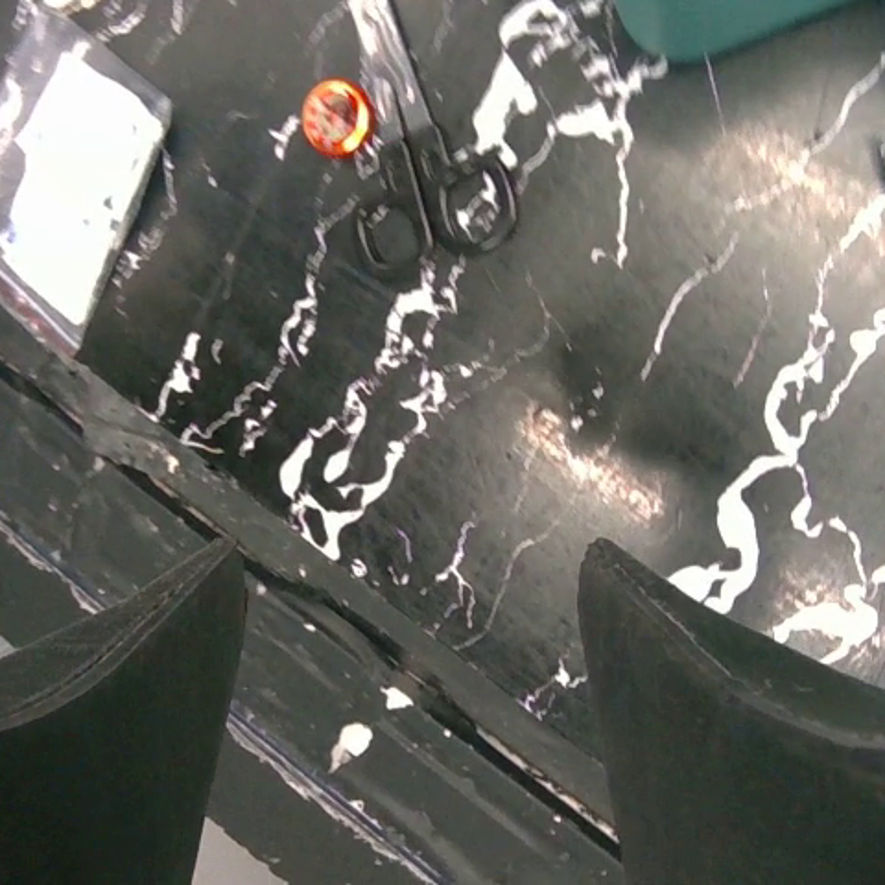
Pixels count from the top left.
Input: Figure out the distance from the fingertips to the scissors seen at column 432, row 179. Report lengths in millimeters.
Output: 176mm
